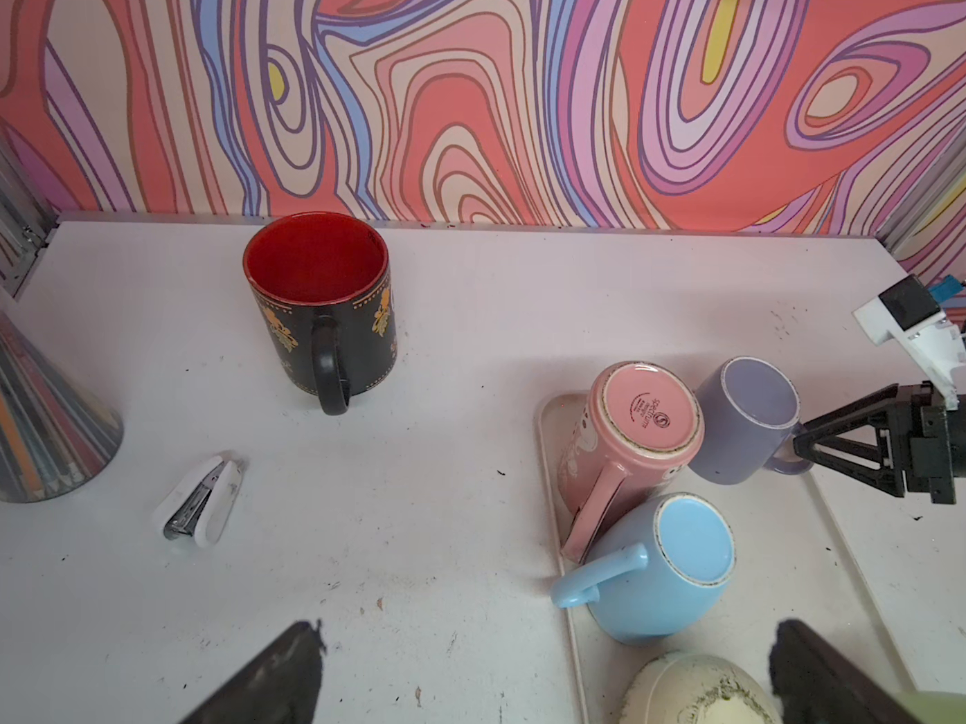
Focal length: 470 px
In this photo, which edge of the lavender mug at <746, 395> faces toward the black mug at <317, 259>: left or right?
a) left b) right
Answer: a
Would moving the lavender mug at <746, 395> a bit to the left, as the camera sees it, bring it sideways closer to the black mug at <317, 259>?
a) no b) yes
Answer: b
